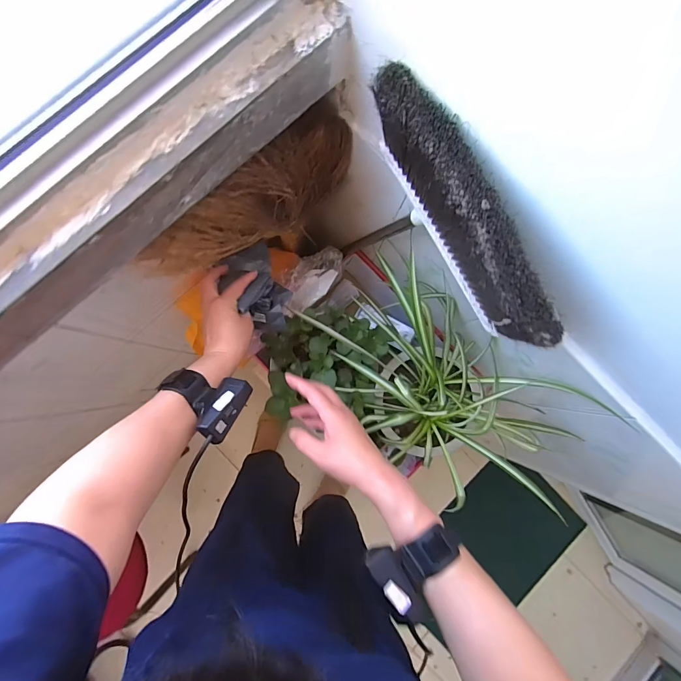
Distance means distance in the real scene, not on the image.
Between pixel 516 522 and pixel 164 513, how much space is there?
131.0 centimetres

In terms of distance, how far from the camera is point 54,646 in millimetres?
187

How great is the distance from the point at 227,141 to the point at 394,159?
0.172 m

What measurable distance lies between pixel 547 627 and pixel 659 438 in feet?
4.593

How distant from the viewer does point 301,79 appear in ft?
1.223

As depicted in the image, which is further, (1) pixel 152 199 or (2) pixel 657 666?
(2) pixel 657 666

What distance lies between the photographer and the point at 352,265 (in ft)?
2.866

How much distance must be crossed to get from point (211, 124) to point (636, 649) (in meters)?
2.267

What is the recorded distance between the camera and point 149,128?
32.3 centimetres

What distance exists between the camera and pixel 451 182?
338 millimetres

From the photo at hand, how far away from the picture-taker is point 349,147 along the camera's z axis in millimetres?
500

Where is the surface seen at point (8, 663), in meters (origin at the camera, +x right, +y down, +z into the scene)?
(-0.149, 0.145, 0.168)

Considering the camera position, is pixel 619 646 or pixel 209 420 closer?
pixel 209 420

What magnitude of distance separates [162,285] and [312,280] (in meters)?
0.279

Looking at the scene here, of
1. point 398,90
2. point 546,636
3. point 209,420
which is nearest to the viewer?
point 398,90

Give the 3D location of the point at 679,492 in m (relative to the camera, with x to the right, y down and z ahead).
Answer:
(0.492, 0.220, 0.542)

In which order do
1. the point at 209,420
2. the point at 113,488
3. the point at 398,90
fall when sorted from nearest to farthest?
the point at 113,488, the point at 398,90, the point at 209,420

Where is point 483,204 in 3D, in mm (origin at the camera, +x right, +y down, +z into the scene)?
(127, -121, 332)

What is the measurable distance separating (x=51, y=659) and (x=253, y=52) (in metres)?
0.456

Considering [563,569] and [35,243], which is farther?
[563,569]

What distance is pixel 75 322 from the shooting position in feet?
2.040

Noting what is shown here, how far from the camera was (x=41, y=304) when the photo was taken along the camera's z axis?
34.1cm

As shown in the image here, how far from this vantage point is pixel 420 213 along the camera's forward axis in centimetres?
40.7
